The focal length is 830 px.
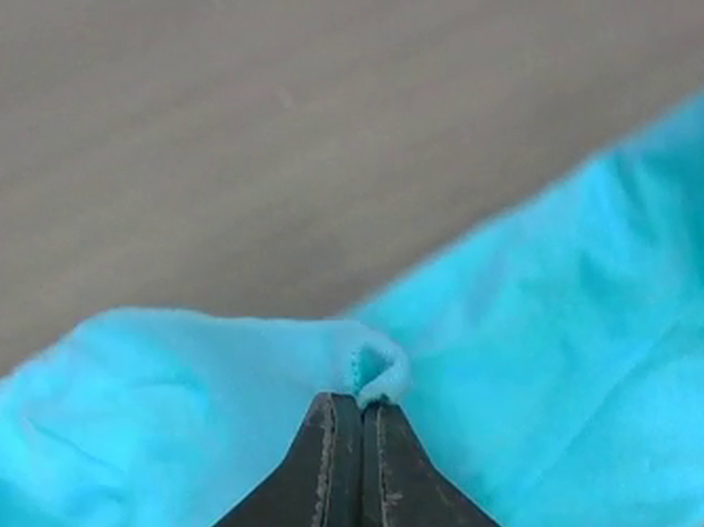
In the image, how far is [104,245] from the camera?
13.93 inches

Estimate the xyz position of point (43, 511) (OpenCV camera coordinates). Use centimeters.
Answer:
(-11.5, 9.3, 30.6)

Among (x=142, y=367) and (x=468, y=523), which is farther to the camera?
(x=142, y=367)

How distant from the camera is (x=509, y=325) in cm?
31.4

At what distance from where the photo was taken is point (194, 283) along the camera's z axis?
346 millimetres

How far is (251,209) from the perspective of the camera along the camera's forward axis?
1.169ft

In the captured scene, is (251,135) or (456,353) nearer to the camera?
(456,353)

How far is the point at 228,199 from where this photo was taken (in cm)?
35.8

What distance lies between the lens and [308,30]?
385 millimetres

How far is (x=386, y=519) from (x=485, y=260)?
0.798 ft

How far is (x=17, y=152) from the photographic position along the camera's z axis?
371 millimetres

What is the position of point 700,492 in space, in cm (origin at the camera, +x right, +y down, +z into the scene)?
(13.1, 8.6, 30.2)

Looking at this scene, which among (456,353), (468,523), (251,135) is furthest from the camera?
(251,135)

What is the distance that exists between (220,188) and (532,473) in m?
0.175

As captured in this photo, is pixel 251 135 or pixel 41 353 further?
pixel 251 135

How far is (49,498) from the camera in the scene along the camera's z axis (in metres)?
0.307

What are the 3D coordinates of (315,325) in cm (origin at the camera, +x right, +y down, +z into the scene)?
(-1.4, 2.5, 32.6)

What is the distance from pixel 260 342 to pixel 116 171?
10.8 centimetres

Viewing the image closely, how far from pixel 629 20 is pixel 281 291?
20.1cm

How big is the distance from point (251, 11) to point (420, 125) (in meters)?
0.097

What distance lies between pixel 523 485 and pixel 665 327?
82mm

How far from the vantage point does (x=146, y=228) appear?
356 mm

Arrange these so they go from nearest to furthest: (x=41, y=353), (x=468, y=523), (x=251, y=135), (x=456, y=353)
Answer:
1. (x=468, y=523)
2. (x=456, y=353)
3. (x=41, y=353)
4. (x=251, y=135)
